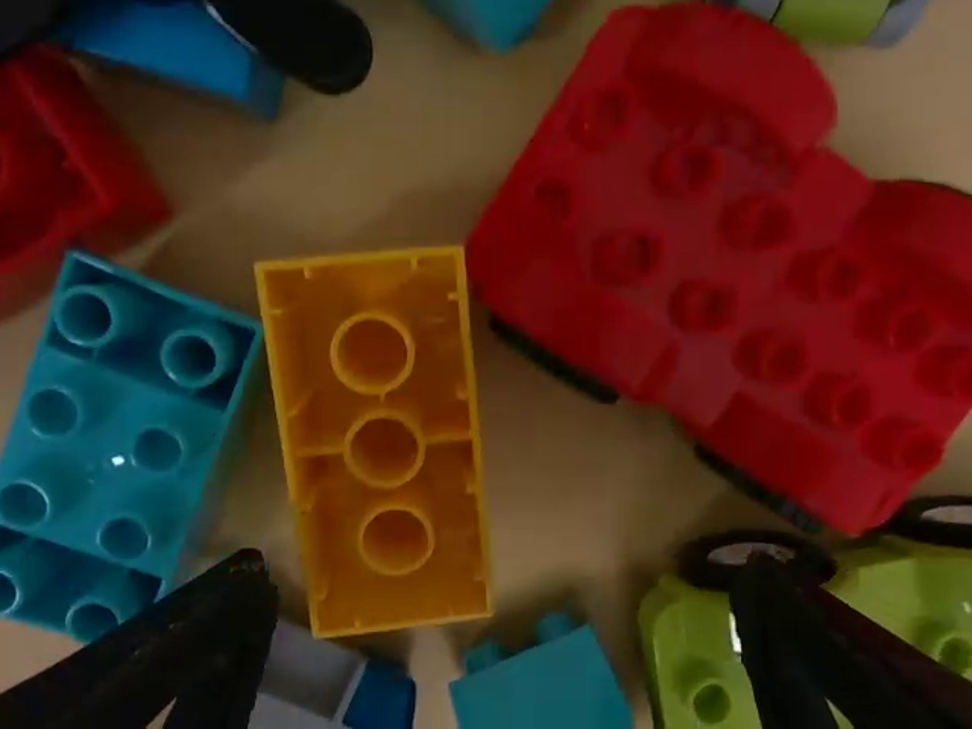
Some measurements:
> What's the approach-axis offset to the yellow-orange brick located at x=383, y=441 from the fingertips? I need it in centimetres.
Approximately 1.8 cm.
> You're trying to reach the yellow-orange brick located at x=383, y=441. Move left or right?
Left, as far as I can tell.
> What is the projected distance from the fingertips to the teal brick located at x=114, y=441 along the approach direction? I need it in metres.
The teal brick located at x=114, y=441 is 0.010 m ahead.
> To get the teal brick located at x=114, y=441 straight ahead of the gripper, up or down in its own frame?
Shift up.
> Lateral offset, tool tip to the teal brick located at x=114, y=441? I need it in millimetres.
About 62 mm left.
